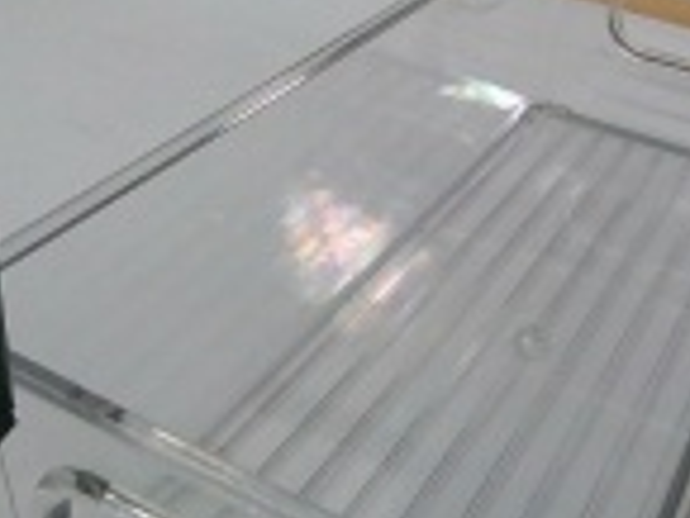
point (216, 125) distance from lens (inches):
7
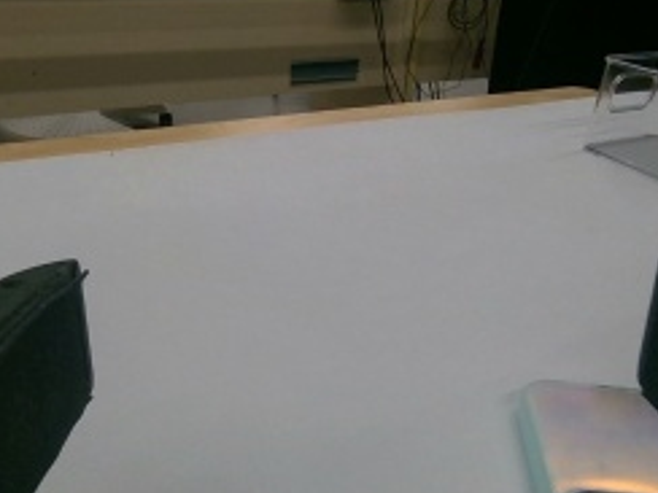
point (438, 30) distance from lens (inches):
67
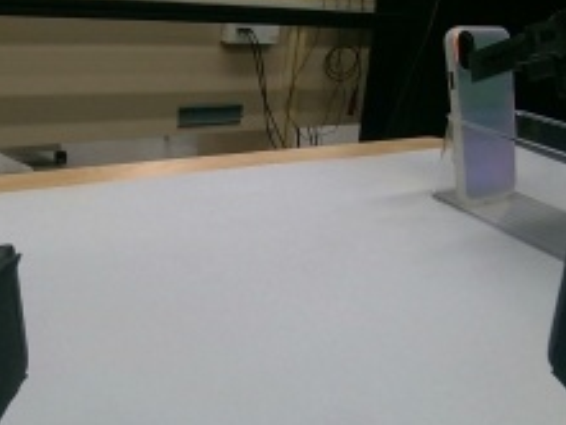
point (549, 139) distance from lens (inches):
20
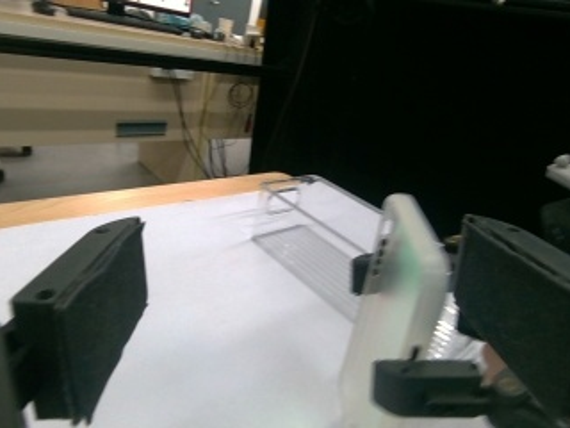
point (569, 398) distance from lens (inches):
3
